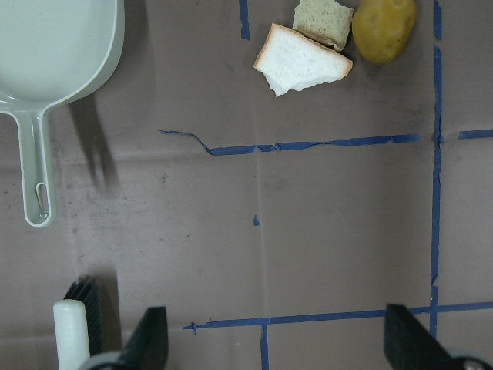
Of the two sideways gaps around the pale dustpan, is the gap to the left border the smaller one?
yes
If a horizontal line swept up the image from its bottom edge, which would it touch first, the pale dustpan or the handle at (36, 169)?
the handle
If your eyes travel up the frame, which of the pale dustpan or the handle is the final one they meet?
the pale dustpan
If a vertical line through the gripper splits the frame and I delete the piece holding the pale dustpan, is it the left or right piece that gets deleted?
left
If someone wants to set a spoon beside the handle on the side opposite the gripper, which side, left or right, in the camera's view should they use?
left
